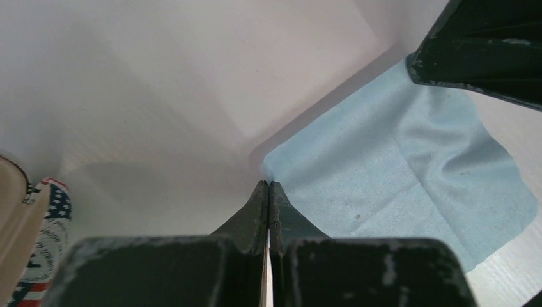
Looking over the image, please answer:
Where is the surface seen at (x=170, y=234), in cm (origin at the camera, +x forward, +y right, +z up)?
(15.5, -5.8, -4.4)

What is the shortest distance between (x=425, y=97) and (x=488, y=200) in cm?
7.1

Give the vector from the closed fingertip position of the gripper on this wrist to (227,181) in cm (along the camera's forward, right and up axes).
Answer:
(0.2, -2.3, 0.3)

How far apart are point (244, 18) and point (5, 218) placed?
6.27 inches

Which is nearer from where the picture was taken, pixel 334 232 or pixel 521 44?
pixel 521 44

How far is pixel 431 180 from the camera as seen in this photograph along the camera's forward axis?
0.503ft

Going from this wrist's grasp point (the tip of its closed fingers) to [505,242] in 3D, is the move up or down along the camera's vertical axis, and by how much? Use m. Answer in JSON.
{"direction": "down", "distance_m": 0.034}

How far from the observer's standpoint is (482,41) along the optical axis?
0.321 ft

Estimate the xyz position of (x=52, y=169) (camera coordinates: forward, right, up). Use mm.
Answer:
(147, -119, -7)

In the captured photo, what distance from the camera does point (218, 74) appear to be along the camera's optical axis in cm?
14.3

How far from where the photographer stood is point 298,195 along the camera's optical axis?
0.153 m

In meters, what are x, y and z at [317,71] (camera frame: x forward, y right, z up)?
(0.144, 0.023, 0.044)

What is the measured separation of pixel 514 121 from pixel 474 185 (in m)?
0.042

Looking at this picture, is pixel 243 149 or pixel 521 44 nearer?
pixel 521 44

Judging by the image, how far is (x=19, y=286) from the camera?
100 mm

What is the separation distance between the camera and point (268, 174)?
0.151 metres

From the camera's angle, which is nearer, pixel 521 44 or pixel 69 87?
pixel 521 44

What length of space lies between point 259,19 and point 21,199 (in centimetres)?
15.2

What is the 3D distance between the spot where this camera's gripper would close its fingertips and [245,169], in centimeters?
1.6

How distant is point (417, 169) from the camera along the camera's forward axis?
0.153 meters

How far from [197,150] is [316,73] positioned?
75 mm

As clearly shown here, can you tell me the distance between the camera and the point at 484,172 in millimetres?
152

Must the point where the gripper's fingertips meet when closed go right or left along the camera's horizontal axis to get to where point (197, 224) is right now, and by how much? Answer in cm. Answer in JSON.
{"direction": "left", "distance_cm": 4.1}

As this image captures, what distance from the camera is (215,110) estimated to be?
0.145m

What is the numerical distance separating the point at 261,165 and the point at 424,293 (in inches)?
4.87
